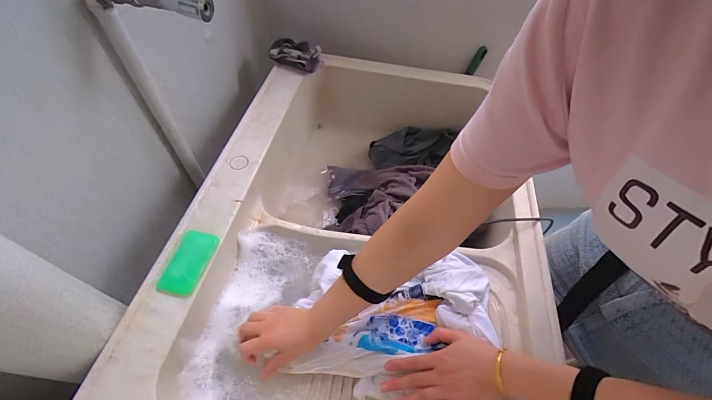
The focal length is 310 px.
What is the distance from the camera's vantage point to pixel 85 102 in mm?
441

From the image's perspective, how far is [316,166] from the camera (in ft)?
2.836

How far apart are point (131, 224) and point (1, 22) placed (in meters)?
0.343

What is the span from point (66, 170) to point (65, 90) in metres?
0.112

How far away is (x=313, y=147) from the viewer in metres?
0.906

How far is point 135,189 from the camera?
0.580 m

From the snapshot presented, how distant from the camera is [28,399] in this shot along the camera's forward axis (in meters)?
0.455

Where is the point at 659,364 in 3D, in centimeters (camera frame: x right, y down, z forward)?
(39.1, 21.3, 40.5)

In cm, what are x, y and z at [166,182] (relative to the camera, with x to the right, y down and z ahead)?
(-39.1, -3.7, 64.8)

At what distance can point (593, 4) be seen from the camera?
18.0cm

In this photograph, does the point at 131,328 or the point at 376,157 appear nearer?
the point at 131,328

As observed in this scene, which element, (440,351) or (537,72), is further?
(440,351)

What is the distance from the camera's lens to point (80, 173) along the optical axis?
1.542ft

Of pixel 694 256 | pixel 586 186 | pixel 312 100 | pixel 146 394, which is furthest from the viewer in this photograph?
pixel 312 100

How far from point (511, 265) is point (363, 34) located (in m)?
0.875

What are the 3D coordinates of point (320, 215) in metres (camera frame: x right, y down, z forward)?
(-0.083, 0.037, 0.743)

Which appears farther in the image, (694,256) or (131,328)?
(131,328)

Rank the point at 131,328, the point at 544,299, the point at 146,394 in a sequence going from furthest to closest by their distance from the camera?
the point at 544,299, the point at 131,328, the point at 146,394

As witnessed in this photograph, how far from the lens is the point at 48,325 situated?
0.335 meters

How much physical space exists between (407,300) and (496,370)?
0.536 feet

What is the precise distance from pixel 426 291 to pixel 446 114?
548mm

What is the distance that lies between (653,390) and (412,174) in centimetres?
53.5

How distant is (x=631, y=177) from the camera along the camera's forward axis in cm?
20.6
